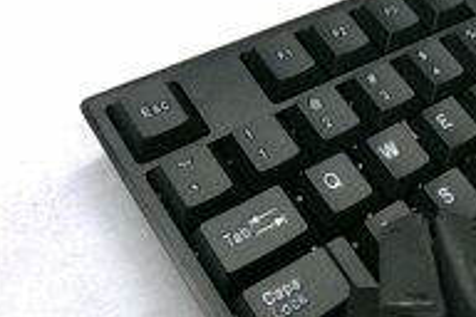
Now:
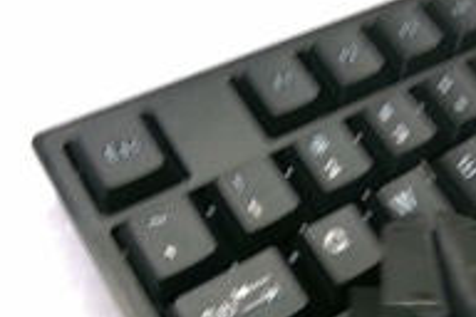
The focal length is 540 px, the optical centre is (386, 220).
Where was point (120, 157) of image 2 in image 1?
[152, 115]
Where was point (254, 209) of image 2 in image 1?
[262, 154]
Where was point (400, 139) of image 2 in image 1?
[384, 100]
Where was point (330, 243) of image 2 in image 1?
[326, 183]
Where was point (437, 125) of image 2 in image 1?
[414, 90]
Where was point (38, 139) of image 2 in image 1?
[85, 104]
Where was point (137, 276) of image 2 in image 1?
[167, 209]
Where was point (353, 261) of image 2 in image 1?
[346, 195]
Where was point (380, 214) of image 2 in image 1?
[369, 160]
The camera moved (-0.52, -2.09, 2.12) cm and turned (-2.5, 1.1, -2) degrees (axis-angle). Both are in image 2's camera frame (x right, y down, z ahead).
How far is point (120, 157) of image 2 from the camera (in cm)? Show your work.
Same point in image 1: (152, 115)
Lens distortion: small
Corrected for the turn = (152, 115) rotated by (2.5, -1.1, 2) degrees = (141, 81)
Shift in y = 81 - 157 = -76 px
Pixels from centre = 81 - 220 = -139 px
Depth = (focal length · move down - pixels from centre · move ahead) / shift = (540 · (-2.09) - (-139) · 2.12) / (-76) = (-1128.6 - (-294.68)) / (-76) = -833.92 / (-76) = 11.0 cm
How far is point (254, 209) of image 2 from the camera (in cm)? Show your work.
Same point in image 1: (262, 154)
Lens distortion: small
Corrected for the turn = (262, 154) rotated by (2.5, -1.1, 2) degrees = (253, 125)
Shift in y = 125 - 209 = -84 px
Pixels from centre = 125 - 220 = -95 px
Depth = (focal length · move down - pixels from centre · move ahead) / shift = (540 · (-2.09) - (-95) · 2.12) / (-84) = (-1128.6 - (-201.4)) / (-84) = -927.2 / (-84) = 11.0 cm
